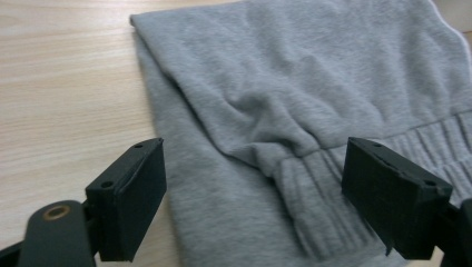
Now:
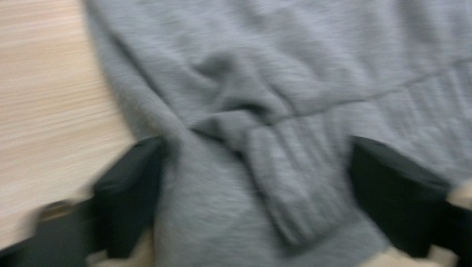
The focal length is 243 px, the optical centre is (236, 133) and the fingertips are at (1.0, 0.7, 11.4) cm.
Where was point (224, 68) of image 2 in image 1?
[259, 106]
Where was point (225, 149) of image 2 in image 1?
[259, 175]
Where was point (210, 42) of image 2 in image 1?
[244, 81]
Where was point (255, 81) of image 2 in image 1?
[287, 120]
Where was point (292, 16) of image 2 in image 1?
[315, 63]
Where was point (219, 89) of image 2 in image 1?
[254, 123]
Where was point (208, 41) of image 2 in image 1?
[242, 80]
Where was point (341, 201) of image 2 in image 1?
[363, 229]
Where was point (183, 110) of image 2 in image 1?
[221, 140]
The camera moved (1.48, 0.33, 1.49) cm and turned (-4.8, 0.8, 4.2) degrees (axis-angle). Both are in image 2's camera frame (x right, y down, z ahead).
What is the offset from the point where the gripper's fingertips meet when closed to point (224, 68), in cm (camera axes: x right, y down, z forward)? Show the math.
Match in image 1: (259, 106)
Lens distortion: small
Without the rotation = (259, 106) rotated by (4.8, -0.8, -4.2) degrees = (253, 84)
Shift in x = 253 − 224 = 29 px
Pixels from centre = 253 − 236 = 17 px
Depth = (focal length × move right − pixels from centre × move ahead) / shift = (243 × 1.48 − 17 × 1.49) / 29 = (359.64 − 25.33) / 29 = 334.31 / 29 = 11.5 cm
Right of the camera = (x − centre x) × depth / focal length = (224 − 236) × 11.5 / 243 = -0.6 cm
Down from the camera = (y − centre y) × depth / focal length = (68 − 133) × 11.5 / 243 = -3.1 cm
From the fingertips = (right, down, depth) − fingertips = (-0.6, -3.1, 11.5) − (1.0, 0.7, 11.4) = (-1.6, -3.8, 0.1) cm
Between the fingers? no
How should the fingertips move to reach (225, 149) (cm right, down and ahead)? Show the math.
Match in image 1: (259, 175)
Lens distortion: small
Without the rotation = (259, 175) rotated by (4.8, -0.8, -4.2) degrees = (258, 153)
Shift in x = 258 − 225 = 33 px
Pixels from centre = 258 − 236 = 22 px
Depth = (focal length × move right − pixels from centre × move ahead) / shift = (243 × 1.48 − 22 × 1.49) / 33 = (359.64 − 32.78) / 33 = 326.86 / 33 = 9.9 cm
Right of the camera = (x − centre x) × depth / focal length = (225 − 236) × 9.9 / 243 = -0.4 cm
Down from the camera = (y − centre y) × depth / focal length = (149 − 133) × 9.9 / 243 = 0.7 cm
From the fingertips = (right, down, depth) − fingertips = (-0.4, 0.7, 9.9) − (1.0, 0.7, 11.4) = (-1.4, 0.0, -1.5) cm
Between the fingers? yes
